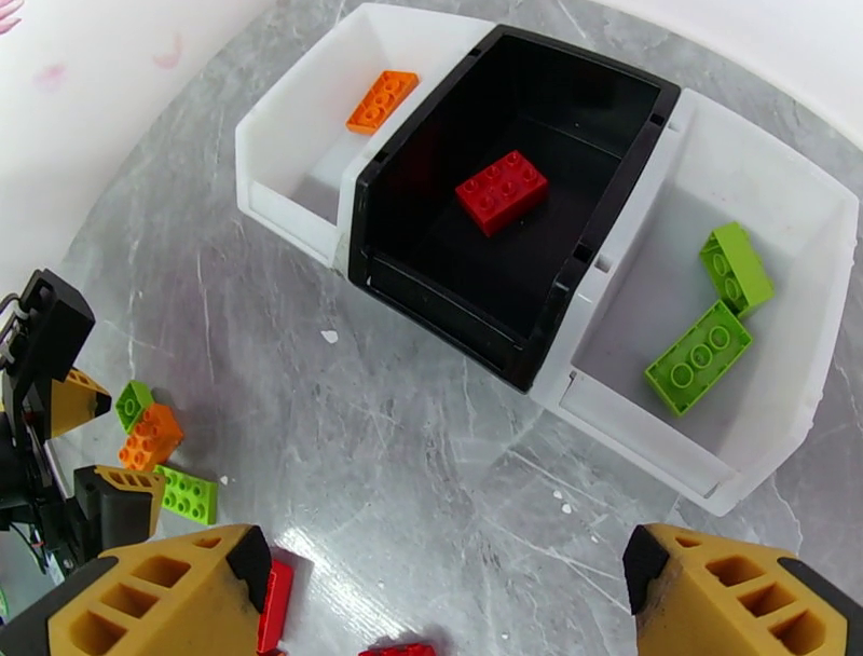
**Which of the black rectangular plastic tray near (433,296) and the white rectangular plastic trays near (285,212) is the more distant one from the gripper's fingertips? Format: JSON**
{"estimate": "white rectangular plastic trays"}

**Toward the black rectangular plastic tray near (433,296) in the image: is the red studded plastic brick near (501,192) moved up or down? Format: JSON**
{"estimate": "down"}

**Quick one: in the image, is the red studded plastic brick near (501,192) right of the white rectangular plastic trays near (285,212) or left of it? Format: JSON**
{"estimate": "right"}

